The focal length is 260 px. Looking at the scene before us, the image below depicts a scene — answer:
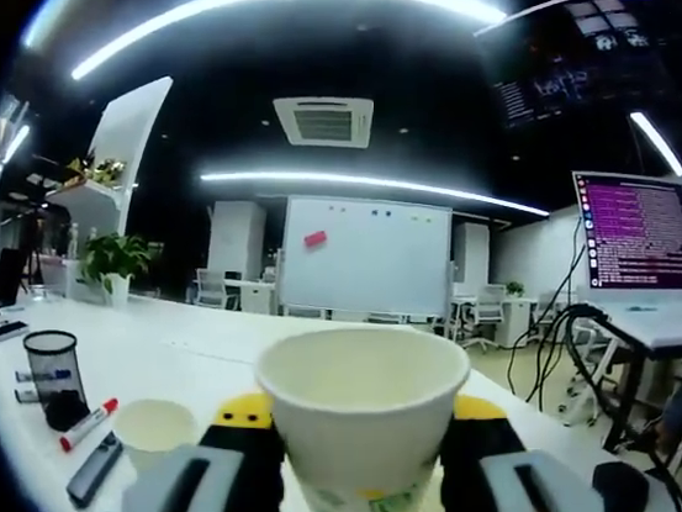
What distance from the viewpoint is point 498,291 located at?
10.596 ft

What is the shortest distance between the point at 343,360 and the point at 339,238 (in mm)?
1262

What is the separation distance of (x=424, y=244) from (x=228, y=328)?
1.03 metres

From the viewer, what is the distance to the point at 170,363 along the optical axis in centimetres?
40.7

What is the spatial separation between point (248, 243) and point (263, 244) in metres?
0.65

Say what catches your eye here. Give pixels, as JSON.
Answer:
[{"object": "white paper cup", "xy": [363, 425]}]

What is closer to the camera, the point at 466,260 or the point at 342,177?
the point at 342,177

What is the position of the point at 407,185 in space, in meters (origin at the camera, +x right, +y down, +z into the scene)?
(1.104, -1.199, 4.182)

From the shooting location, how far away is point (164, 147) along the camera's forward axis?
10.013ft

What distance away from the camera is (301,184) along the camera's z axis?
507.2 cm

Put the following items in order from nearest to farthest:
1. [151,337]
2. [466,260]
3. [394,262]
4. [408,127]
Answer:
[151,337], [394,262], [408,127], [466,260]

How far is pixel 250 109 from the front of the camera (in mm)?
2456

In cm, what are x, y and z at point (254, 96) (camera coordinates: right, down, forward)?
(-93.4, -166.1, 224.2)

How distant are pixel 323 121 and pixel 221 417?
9.173 feet

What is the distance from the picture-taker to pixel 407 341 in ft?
0.33

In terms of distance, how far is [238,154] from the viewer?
3.54 m

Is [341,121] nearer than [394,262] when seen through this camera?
No

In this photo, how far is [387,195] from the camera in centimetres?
492.9
